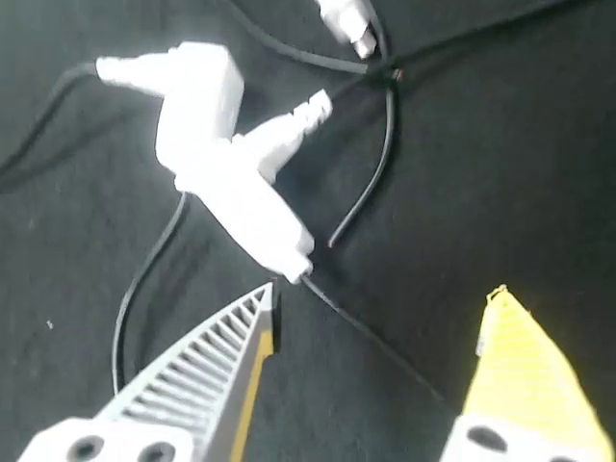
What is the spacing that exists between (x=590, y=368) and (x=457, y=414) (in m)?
0.04

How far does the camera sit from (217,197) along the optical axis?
0.502 feet

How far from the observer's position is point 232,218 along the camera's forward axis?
0.15 meters

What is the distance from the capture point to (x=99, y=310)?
0.19 metres

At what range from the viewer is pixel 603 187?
0.15 metres

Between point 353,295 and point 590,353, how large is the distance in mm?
77

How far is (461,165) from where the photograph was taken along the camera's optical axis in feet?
0.53

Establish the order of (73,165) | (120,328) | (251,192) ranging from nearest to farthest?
(251,192) → (120,328) → (73,165)

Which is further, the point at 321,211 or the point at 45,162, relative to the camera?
the point at 45,162

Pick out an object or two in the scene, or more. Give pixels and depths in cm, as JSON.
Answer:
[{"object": "white plug", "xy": [287, 134], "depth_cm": 16.2}, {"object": "white adapter block", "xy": [198, 124], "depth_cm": 16.1}]

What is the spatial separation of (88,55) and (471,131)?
0.18 metres

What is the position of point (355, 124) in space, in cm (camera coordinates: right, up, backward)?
(2.3, 4.0, -17.5)

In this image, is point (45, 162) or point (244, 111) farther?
point (45, 162)

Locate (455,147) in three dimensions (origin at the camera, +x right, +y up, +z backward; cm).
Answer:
(5.9, 2.9, -16.4)

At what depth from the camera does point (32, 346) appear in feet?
0.62

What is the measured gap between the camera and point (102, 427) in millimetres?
72

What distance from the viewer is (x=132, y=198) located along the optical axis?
19.3cm

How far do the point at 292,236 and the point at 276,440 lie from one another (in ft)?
0.24
